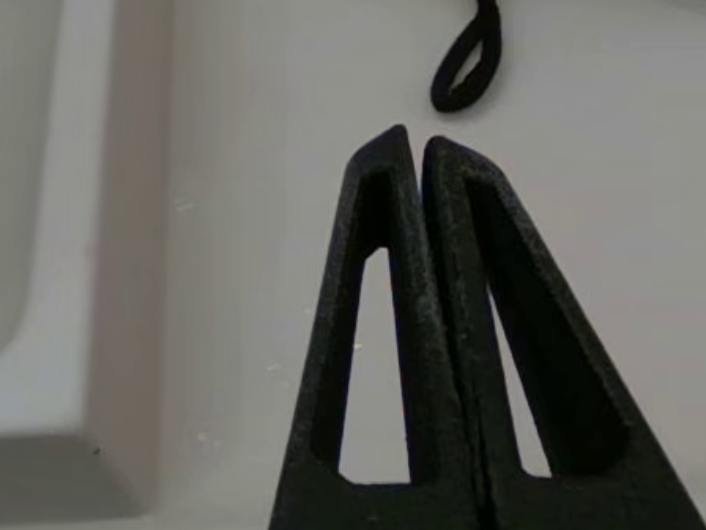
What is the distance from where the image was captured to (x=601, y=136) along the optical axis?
1.022 feet

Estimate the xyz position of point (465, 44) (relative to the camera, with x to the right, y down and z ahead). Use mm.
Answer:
(36, -70, 320)

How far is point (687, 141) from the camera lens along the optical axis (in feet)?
1.016

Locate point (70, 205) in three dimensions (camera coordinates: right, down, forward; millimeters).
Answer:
(-68, -14, 245)

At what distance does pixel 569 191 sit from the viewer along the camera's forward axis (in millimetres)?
303

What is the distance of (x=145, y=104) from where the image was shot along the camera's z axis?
294mm

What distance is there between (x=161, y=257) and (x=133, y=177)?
0.029m

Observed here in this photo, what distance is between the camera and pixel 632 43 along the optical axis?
12.92 inches

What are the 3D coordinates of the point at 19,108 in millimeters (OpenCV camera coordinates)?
(-111, -52, 335)

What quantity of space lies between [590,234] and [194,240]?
11.6 cm

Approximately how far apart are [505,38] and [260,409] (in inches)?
5.75

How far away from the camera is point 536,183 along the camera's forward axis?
305mm

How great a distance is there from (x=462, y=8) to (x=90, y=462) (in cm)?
19.1

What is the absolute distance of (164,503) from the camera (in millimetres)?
266

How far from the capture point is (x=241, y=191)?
307mm

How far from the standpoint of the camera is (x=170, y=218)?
30.4 cm
